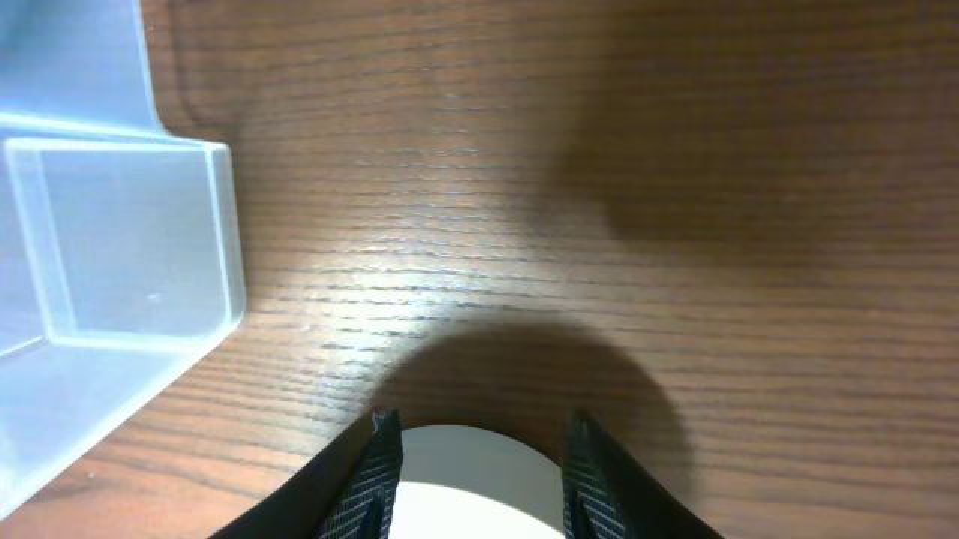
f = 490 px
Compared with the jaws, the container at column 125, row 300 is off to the left.
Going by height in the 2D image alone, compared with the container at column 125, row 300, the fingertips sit lower.
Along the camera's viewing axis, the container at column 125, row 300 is 16.9cm out.
